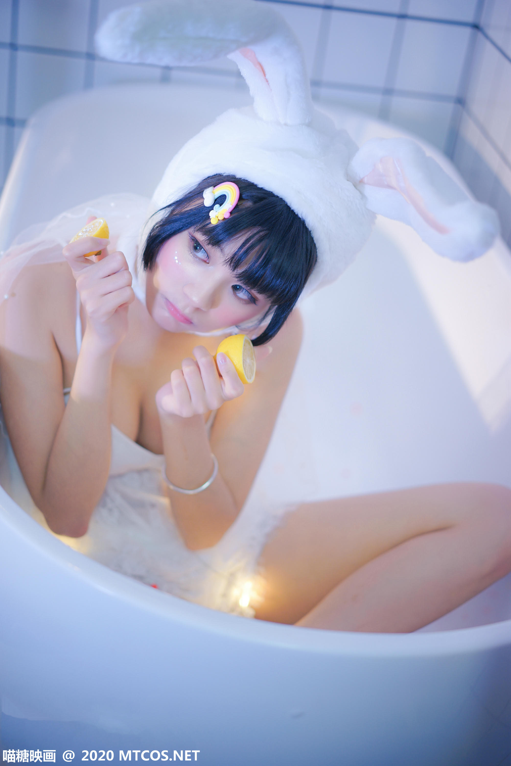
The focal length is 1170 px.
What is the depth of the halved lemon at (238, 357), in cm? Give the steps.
Opposite edges: (243, 334), (243, 383)
Actual size ≈ 5.5 cm
Size in the image = 383 - 334 = 49 px
Distance from the camera = focal length × actual size / size in the image = 1170 × 5.5 / 49 = 131.3 cm
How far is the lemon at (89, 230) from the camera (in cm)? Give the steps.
Opposite edges: (107, 225), (93, 253)
Actual size ≈ 3.7 cm
Size in the image = √((107 - 93)² + (253 - 225)²) = 31 px
Distance from the camera = focal length × actual size / size in the image = 1170 × 3.7 / 31 = 139.6 cm
